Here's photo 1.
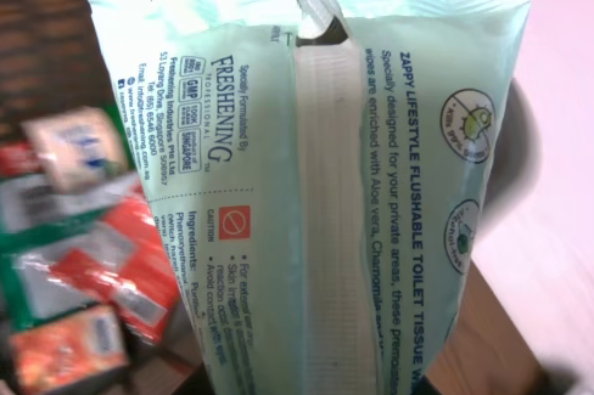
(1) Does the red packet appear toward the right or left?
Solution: left
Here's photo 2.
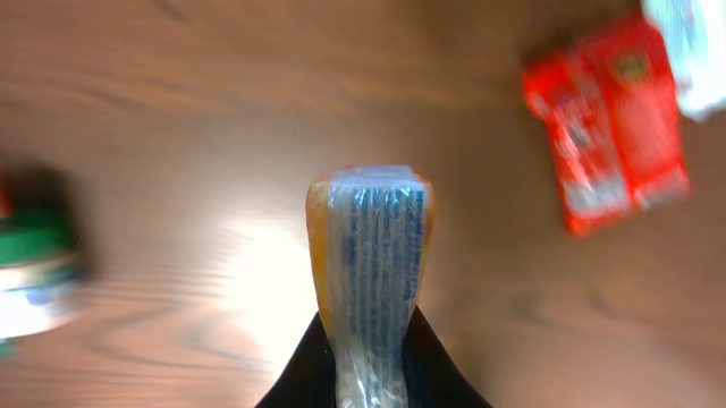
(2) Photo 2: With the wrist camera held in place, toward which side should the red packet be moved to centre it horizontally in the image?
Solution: left
